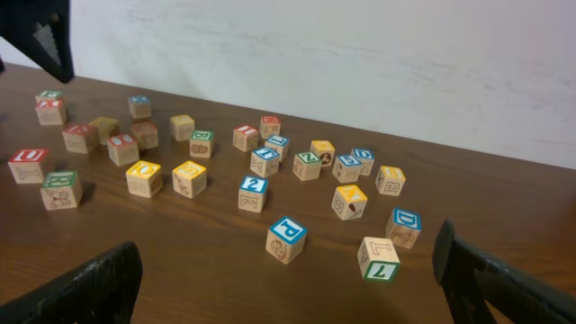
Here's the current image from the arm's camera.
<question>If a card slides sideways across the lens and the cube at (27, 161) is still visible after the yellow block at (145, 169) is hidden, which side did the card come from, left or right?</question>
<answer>right</answer>
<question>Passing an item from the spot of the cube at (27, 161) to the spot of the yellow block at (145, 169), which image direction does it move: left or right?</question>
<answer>right</answer>
